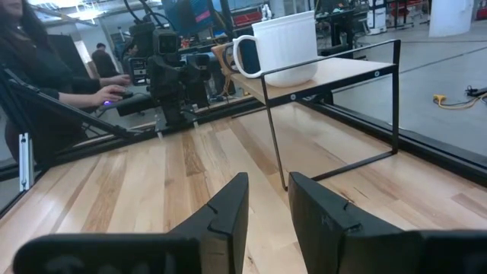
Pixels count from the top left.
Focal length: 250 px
| EE-frame delta to the white mug near 284,34 | right: 4 cm, up: 7 cm, forward: 25 cm |
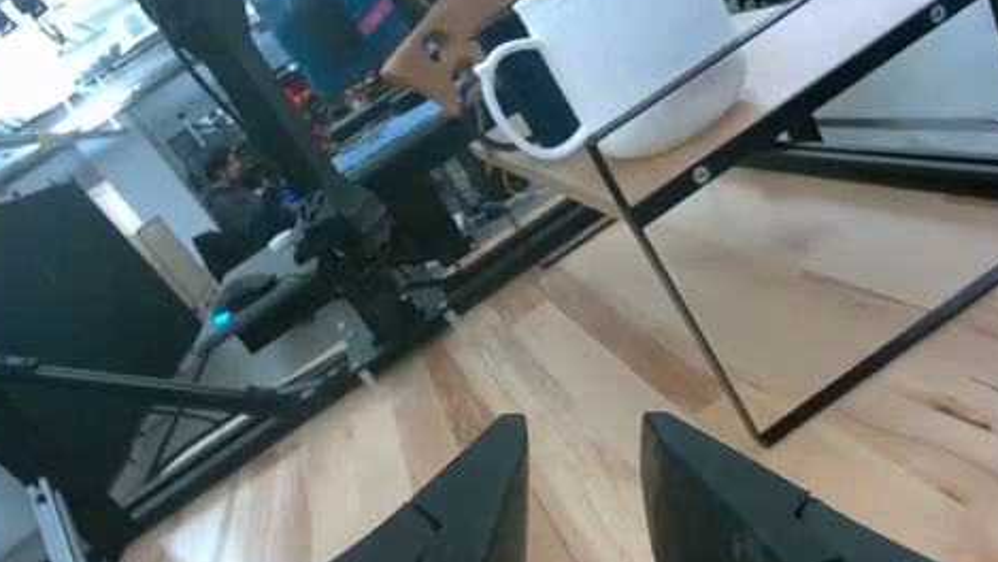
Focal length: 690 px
| EE-frame delta to the white mug near 626,20 | right: 4 cm, up: 7 cm, forward: 22 cm |
